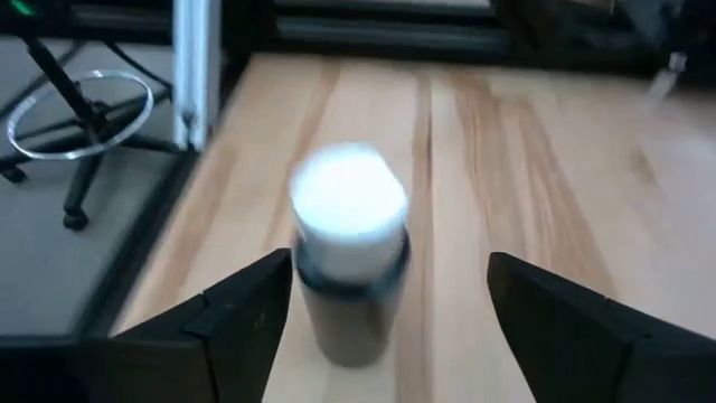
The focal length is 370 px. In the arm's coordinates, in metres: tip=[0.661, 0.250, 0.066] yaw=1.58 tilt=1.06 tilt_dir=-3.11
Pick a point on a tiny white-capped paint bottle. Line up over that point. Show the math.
Tiny white-capped paint bottle: pixel (349, 269)
Where the gripper would land: (392, 265)
Offset right in the picture: about -0.012 m
Offset up in the picture: about -0.011 m
Picture right, in the arm's axes = (cos(yaw), sin(yaw)) = (cos(1.58), sin(1.58)) = (-0.009, 1.000)
Picture up, in the arm's axes = (-sin(yaw), cos(yaw)) = (-1.000, -0.009)
Move = offset right * picture right + offset up * picture up = -0.012 * (-0.009, 1.000) + (-0.011) * (-1.000, -0.009) = (0.011, -0.012) m
Target = tip + move = (0.661, 0.250) + (0.011, -0.012) = (0.672, 0.238) m
Length of the move = sqrt(0.011^2 + (-0.012)^2) = 0.016 m
Lined up before moving (within 0.02 m)? 0.016 < 0.02, so yes
